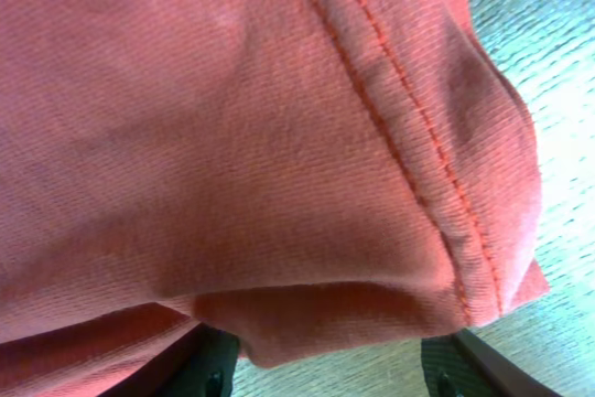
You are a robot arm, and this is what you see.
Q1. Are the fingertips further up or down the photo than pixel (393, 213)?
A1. down

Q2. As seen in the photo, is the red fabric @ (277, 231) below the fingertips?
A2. no

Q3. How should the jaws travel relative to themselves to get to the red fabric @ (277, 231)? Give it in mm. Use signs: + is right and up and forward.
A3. -10, +36, -10

